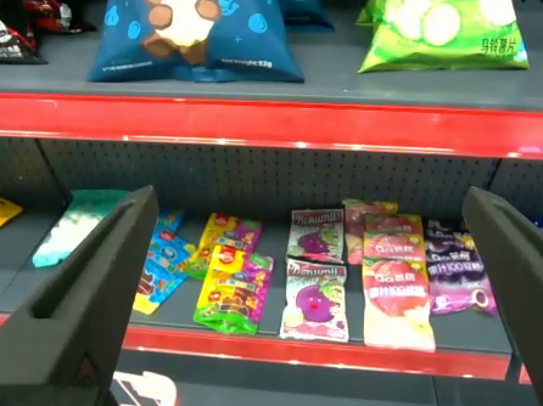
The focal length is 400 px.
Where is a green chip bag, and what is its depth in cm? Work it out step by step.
Location: (444, 29)
Opposite edges: (374, 32), (518, 28)
Size in pixels = sqrt((518 - 374)**2 + (32 - 28)**2) = 144 px
Physical size ~ 13.9 cm
Depth = focal length * physical size / size in pixels = 400 * 13.9 / 144 = 38.6 cm
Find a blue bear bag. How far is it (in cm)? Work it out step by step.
Location: (190, 35)
Opposite edges: (103, 35), (285, 37)
Size in pixels = sqrt((285 - 103)**2 + (37 - 35)**2) = 182 px
Physical size ~ 17.3 cm
Depth = focal length * physical size / size in pixels = 400 * 17.3 / 182 = 38.0 cm
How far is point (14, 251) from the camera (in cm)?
86.5
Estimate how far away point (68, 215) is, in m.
0.87
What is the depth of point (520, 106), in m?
0.35
